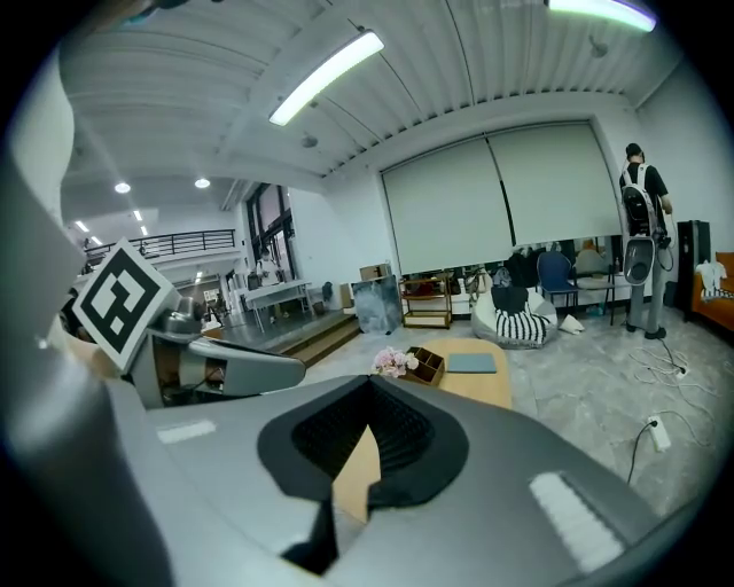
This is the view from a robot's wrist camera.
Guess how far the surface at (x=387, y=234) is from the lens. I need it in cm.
~254 cm
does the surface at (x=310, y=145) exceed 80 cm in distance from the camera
Yep
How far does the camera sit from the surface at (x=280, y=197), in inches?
~169 in
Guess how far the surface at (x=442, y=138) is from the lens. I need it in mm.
~1737 mm
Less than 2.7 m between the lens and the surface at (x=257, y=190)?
Nope
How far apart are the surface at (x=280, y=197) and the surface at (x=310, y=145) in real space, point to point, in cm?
~359 cm
